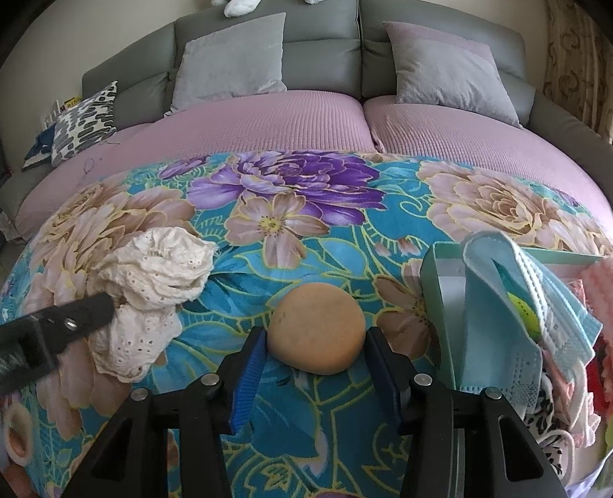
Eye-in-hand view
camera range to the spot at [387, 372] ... 79 mm
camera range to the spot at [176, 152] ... 358 mm
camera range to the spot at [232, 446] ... 86 mm
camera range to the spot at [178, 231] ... 163 mm
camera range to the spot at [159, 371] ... 112 mm
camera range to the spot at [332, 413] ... 98 mm
